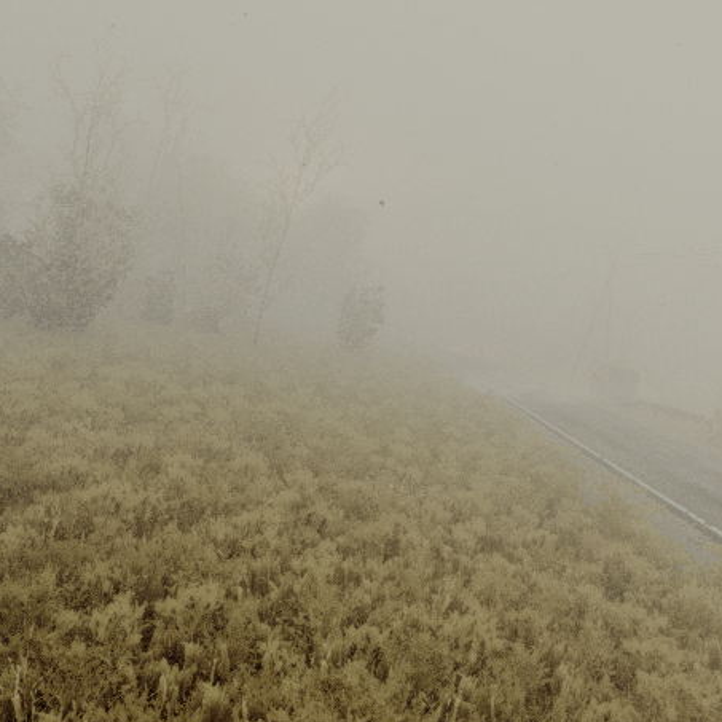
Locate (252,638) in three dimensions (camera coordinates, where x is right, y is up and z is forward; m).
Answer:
(-1.10, -2.84, 5.47)

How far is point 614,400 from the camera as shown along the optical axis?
34704 mm

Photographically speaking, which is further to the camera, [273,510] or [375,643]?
[273,510]

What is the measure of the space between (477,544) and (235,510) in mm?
3801

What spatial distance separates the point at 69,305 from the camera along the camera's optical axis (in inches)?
759

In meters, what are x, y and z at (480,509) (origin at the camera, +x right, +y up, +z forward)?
(2.14, -2.61, 9.14)

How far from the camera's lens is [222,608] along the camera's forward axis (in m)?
5.63

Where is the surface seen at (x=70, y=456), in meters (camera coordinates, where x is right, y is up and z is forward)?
(-4.45, -1.45, 8.14)

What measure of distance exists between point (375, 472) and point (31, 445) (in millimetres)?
5994

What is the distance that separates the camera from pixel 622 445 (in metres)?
18.3

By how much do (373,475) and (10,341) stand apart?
13.3m

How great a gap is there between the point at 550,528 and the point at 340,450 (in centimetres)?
463

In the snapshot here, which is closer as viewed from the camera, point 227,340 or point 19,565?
point 19,565

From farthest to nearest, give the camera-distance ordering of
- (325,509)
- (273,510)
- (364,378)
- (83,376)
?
(364,378), (83,376), (325,509), (273,510)

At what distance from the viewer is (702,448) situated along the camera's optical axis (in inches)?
850

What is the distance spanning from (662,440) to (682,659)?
17.8 m

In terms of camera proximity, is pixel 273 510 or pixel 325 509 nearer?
pixel 273 510

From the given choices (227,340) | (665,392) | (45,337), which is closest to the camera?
(45,337)

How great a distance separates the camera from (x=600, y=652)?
5.63 metres

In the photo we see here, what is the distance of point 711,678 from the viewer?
18.4 ft

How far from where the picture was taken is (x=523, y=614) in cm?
593

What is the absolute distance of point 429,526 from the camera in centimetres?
822

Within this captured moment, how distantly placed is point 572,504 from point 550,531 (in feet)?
5.65
